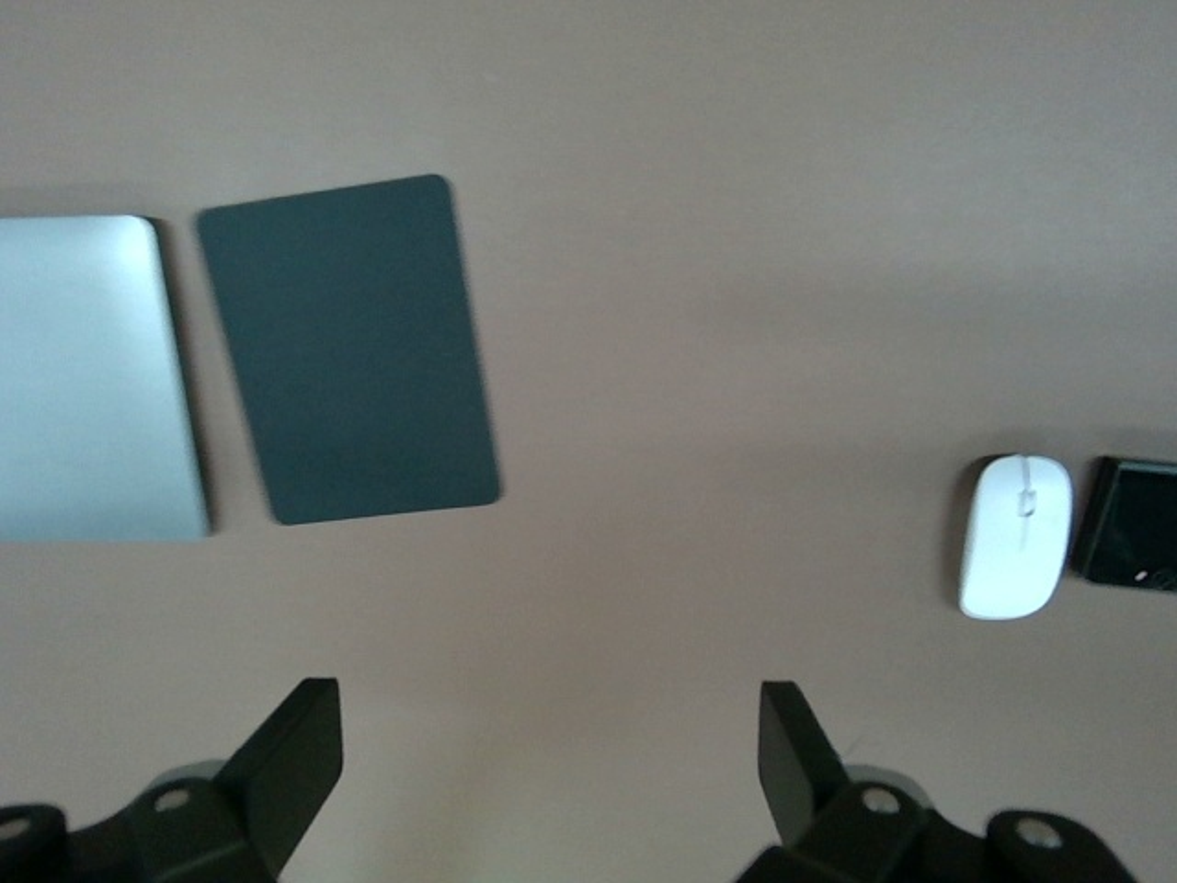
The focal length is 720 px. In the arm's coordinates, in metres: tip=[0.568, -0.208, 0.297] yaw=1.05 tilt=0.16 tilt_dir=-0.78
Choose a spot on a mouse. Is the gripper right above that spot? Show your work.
Mouse: at (1019, 516)
Spot straight below the gripper: (597, 432)
Gap right in the image ~ 0.263 m
Gap up in the image ~ -0.052 m
Image right, in the arm's axes = (cos(yaw), sin(yaw)) = (cos(1.05), sin(1.05)) = (0.498, 0.867)
Image up, in the arm's axes = (-sin(yaw), cos(yaw)) = (-0.867, 0.498)
Move = gap right * image right + gap up * image up = 0.263 * (0.498, 0.867) + (-0.052) * (-0.867, 0.498) = (0.176, 0.202) m
New position = tip + move = (0.568, -0.208) + (0.176, 0.202) = (0.744, -0.006) m
Length of the move = sqrt(0.176**2 + 0.202**2) = 0.268 m
Lined up (within 0.02 m)? 0.268 >= 0.02, so no
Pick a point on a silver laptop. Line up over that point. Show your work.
Silver laptop: at (96, 431)
Spot straight below the gripper: (597, 432)
Gap right in the image ~ -0.329 m
Gap up in the image ~ 0.007 m
Image right, in the arm's axes = (cos(yaw), sin(yaw)) = (cos(1.05), sin(1.05)) = (0.498, 0.867)
Image up, in the arm's axes = (-sin(yaw), cos(yaw)) = (-0.867, 0.498)
Move = gap right * image right + gap up * image up = -0.329 * (0.498, 0.867) + 0.007 * (-0.867, 0.498) = (-0.170, -0.282) m
New position = tip + move = (0.568, -0.208) + (-0.170, -0.282) = (0.398, -0.490) m
Length of the move = sqrt((-0.170)**2 + (-0.282)**2) = 0.329 m
Lined up before moving (within 0.02 m)? 0.329 >= 0.02, so no
